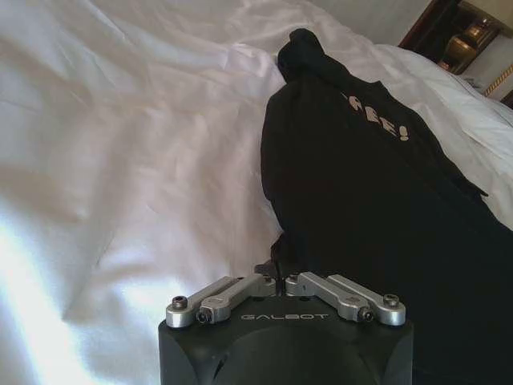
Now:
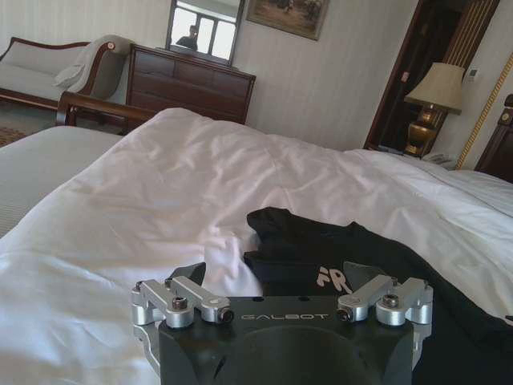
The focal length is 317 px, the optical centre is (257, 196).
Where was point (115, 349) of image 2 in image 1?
[128, 95]
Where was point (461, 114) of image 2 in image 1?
[511, 38]
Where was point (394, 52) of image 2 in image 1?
out of view
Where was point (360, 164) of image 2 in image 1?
[391, 57]
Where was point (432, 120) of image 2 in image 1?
[478, 38]
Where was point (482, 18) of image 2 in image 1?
out of view
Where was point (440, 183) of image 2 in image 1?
[469, 94]
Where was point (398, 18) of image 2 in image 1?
out of view
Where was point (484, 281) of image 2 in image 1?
[487, 180]
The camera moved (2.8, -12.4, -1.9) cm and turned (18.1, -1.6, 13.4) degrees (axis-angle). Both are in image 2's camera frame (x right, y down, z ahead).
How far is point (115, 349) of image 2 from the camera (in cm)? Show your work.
In image 1: (128, 95)
Lens distortion: small
With the camera's turn undone = (128, 95) rotated by (-18.1, 1.6, -13.4) degrees = (135, 228)
Shift in y = 228 - 349 = -121 px
Pixels from centre = 228 - 196 = 32 px
Depth = (focal length × move down - pixels from centre × move ahead) / shift = (317 × (-12.4) - 32 × (-1.9)) / (-121) = (-3930.8 - (-60.8)) / (-121) = -3870 / (-121) = 32.0 cm
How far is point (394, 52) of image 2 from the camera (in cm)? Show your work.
In image 1: out of view, so can't triangulate
Depth ≈ 352.7 cm
